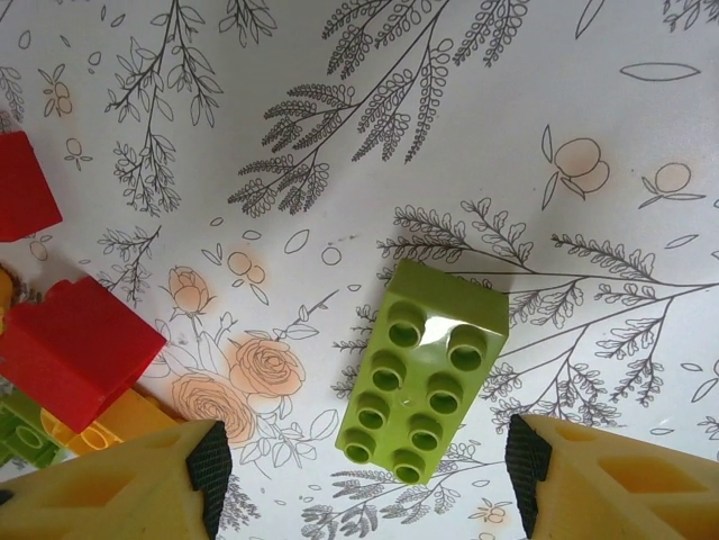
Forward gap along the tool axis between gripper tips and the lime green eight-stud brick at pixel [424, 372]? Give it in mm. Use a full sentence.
Counting only the direction the gripper points, the lime green eight-stud brick at pixel [424, 372] is ahead of the jaw tips by 21 mm.
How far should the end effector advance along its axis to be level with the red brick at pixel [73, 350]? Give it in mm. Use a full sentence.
Along the tool axis, the red brick at pixel [73, 350] sits beyond the tool tip by 51 mm.
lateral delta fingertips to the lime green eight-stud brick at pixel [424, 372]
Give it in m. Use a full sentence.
The horizontal offset in the image from the tool tip to the lime green eight-stud brick at pixel [424, 372] is 0.015 m right.
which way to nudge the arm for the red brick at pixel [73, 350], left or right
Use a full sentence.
To bring the tool in line with the red brick at pixel [73, 350], nudge it left.
